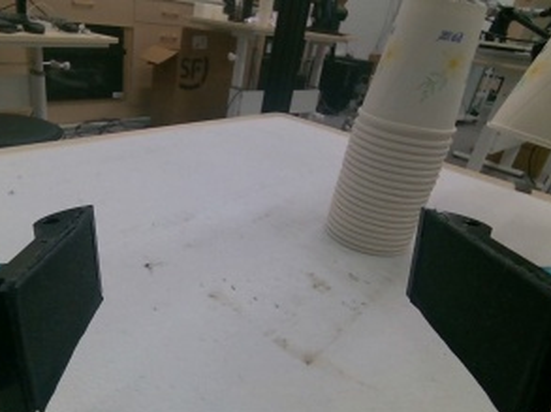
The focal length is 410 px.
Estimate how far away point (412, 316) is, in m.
0.260
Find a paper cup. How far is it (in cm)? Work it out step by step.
Position in the image: (412, 98)
Edges: (385, 48), (466, 71)
Span in the image = √((466 − 385)² + (71 − 48)²) = 84 px
Real span ≈ 5.5 cm
Depth = focal length × real span ÷ span in the image = 410 × 5.5 ÷ 84 = 26.8 cm
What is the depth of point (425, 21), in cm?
26.4
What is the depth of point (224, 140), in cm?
55.9
